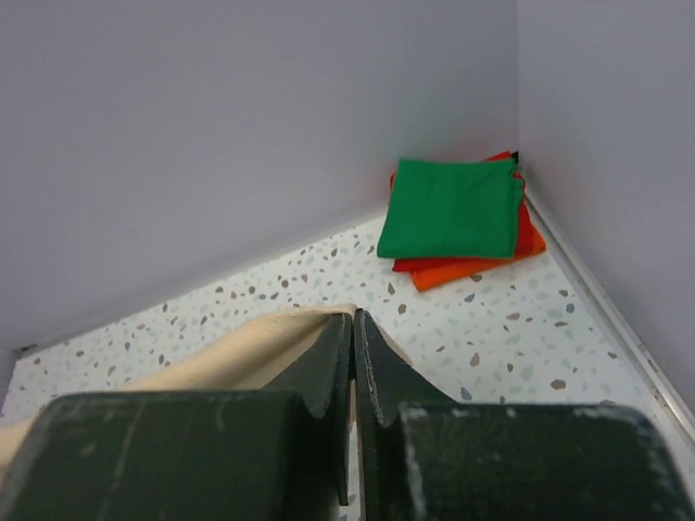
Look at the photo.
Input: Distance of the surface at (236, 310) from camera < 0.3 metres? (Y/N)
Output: N
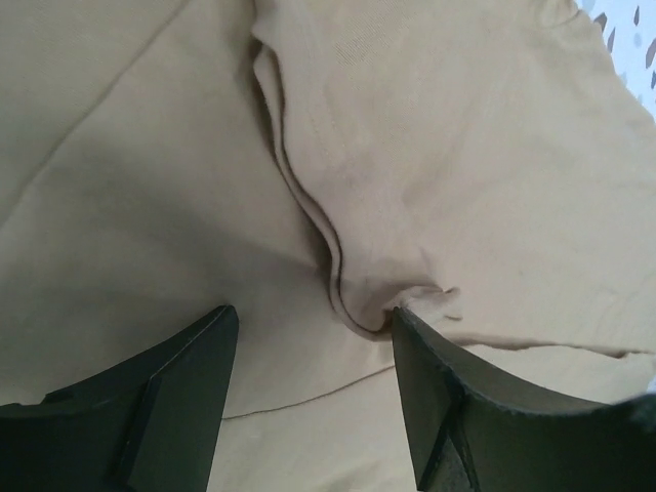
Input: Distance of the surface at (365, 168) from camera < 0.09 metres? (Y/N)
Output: N
